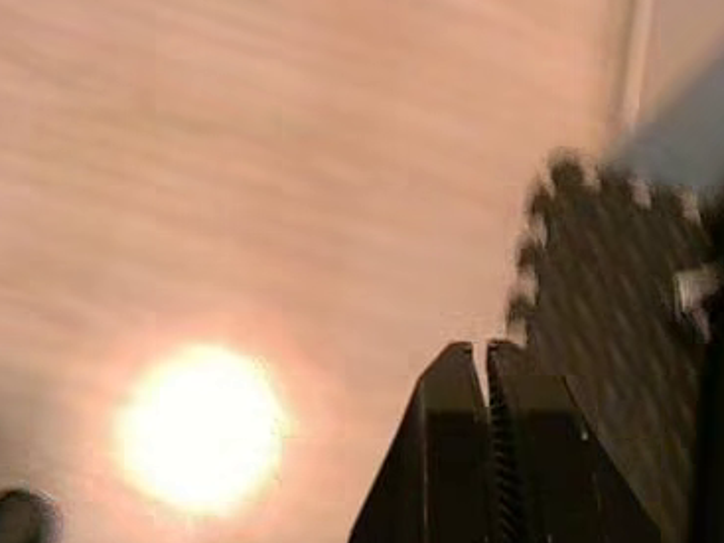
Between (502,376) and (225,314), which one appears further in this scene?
(225,314)

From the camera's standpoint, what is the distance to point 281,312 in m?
0.71

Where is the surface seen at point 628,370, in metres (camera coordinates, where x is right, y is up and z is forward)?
(0.230, -0.085, 0.682)

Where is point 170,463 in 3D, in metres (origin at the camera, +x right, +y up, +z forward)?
(-0.157, -0.158, 0.672)

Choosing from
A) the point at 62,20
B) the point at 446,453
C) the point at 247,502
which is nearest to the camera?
the point at 446,453

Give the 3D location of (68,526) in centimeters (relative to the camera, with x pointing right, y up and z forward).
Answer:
(-23.5, -20.4, 65.7)

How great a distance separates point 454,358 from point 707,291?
671 millimetres

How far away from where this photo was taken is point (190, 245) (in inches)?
28.80

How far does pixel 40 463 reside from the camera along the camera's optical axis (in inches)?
26.35

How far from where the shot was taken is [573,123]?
2.614 ft

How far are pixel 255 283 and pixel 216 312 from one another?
0.141 ft

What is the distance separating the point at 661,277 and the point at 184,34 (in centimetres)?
52.0

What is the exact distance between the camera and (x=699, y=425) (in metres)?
0.67

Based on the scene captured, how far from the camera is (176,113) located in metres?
0.79

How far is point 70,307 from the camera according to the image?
710mm

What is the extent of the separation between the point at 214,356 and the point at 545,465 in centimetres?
64.0

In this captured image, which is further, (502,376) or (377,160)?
(377,160)

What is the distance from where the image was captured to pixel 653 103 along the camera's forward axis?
0.69m

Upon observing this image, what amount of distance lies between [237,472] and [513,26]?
514 mm

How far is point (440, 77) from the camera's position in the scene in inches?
31.67

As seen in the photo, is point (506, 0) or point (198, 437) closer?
point (198, 437)

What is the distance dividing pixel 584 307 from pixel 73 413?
17.50 inches

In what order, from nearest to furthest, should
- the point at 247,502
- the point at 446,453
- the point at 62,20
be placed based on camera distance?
the point at 446,453
the point at 247,502
the point at 62,20
